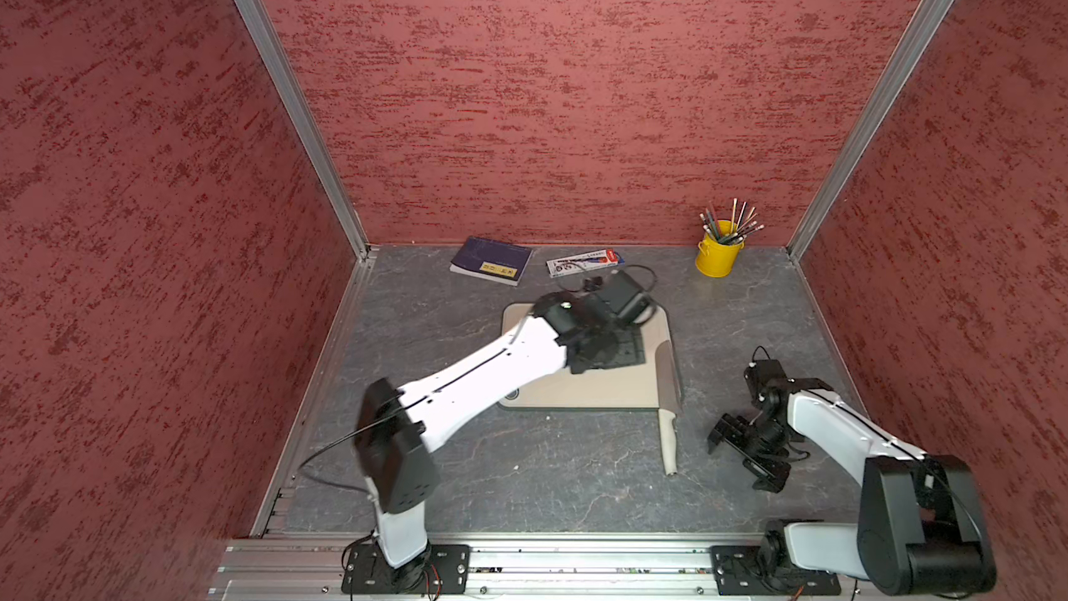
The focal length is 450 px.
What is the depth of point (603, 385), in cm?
96.4
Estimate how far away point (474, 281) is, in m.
1.16
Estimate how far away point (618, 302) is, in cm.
58.9
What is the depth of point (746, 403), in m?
0.95
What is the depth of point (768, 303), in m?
1.12
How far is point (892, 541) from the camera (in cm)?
43.0
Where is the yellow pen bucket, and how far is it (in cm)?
(716, 260), 112.9 cm
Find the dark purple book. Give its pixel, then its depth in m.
(495, 261), 1.184 m
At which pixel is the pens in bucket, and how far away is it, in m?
(743, 221), 1.106 m
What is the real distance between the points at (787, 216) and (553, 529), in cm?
95.5
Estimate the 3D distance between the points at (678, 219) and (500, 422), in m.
0.69
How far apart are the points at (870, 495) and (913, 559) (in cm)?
5.9
